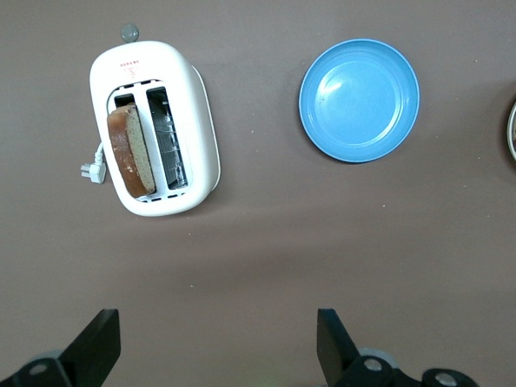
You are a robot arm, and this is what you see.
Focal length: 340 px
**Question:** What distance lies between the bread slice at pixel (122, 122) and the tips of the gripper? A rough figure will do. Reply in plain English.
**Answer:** Close to 0.27 metres.

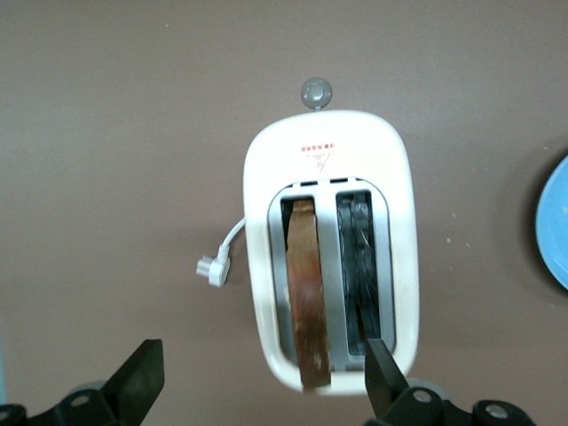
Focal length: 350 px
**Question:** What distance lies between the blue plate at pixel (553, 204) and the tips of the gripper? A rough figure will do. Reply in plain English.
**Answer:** Close to 0.37 metres.

